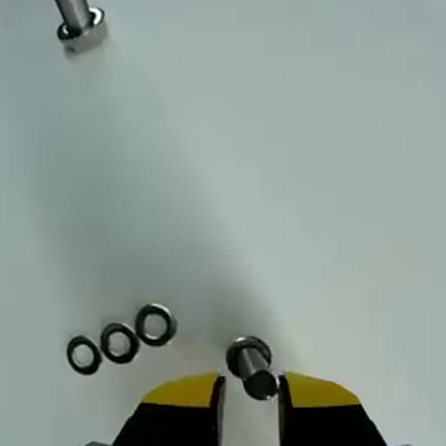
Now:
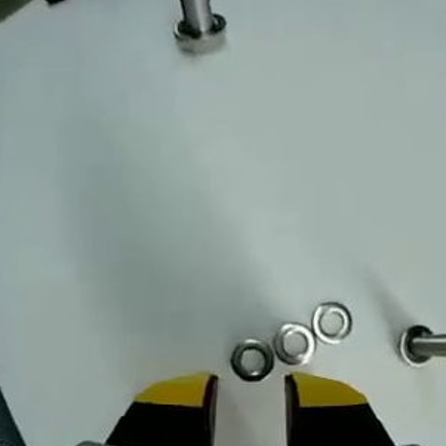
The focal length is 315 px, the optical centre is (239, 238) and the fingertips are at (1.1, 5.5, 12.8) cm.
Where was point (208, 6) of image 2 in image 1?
[84, 5]
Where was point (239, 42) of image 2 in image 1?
[120, 37]
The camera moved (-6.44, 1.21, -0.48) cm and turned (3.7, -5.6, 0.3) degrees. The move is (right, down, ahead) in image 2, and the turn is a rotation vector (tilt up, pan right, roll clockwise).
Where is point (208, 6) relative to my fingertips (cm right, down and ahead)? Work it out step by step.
Same point in image 1: (84, 5)
Lens distortion: too large to triangulate
Estimated depth ≈ 16.4 cm
Right of the camera ≈ -2.1 cm
Down from the camera ≈ -15.2 cm
From the fingertips = (right, down, depth) - fingertips = (-2.1, -15.2, 16.4) - (1.1, 5.5, 12.8) = (-3.2, -20.7, 3.6) cm
Would closing now pinch that exact spot? no
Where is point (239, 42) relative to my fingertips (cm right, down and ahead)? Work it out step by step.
Same point in image 1: (120, 37)
Lens distortion: too large to triangulate
Estimated depth ≈ 19.5 cm
Right of the camera ≈ 0.0 cm
Down from the camera ≈ -14.2 cm
From the fingertips = (right, down, depth) - fingertips = (0.0, -14.2, 19.5) - (1.1, 5.5, 12.8) = (-1.1, -19.7, 6.7) cm
Would closing now pinch that exact spot? no
